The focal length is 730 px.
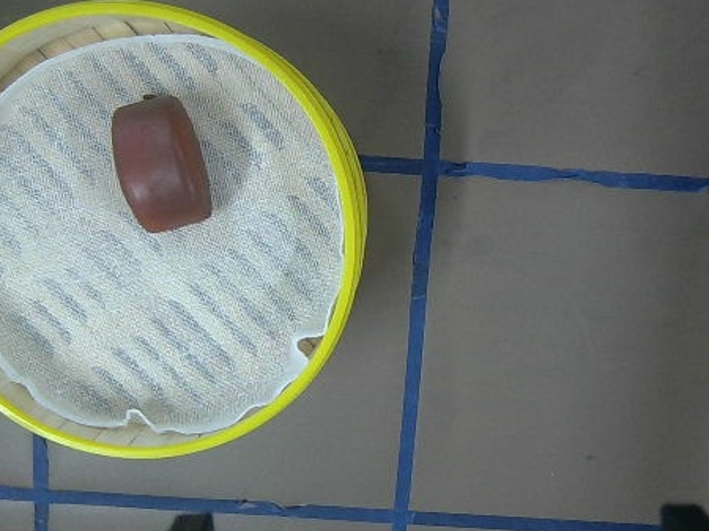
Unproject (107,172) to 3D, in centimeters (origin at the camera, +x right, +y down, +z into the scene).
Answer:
(-12.7, -4.8, 38.1)

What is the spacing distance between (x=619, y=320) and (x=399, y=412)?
0.157 meters

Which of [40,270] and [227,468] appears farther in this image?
[227,468]

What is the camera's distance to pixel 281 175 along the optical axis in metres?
0.378

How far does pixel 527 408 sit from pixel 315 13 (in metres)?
0.288

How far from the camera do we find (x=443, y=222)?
0.466 meters

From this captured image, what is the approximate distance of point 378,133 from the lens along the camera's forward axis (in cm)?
45.7

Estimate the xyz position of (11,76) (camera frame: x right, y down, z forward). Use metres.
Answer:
(-0.168, -0.093, 0.364)

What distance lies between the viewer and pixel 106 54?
1.187ft

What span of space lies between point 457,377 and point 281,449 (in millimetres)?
128

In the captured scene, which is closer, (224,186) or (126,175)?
(126,175)

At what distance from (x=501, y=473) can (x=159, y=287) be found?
0.862ft

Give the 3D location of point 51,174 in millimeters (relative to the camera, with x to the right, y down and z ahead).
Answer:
(-154, -47, 379)

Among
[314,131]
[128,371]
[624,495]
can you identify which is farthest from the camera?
[624,495]

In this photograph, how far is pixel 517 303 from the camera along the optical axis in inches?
18.69

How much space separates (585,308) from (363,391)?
15.6 cm

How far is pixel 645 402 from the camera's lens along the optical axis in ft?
1.591

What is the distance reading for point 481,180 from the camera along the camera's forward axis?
0.461m

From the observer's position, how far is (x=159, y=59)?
0.367 m

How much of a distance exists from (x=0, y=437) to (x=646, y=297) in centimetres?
43.9

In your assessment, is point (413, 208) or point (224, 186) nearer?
point (224, 186)

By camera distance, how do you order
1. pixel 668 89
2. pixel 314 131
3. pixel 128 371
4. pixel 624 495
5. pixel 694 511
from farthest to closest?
1. pixel 624 495
2. pixel 668 89
3. pixel 128 371
4. pixel 314 131
5. pixel 694 511

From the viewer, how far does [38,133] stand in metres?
0.372
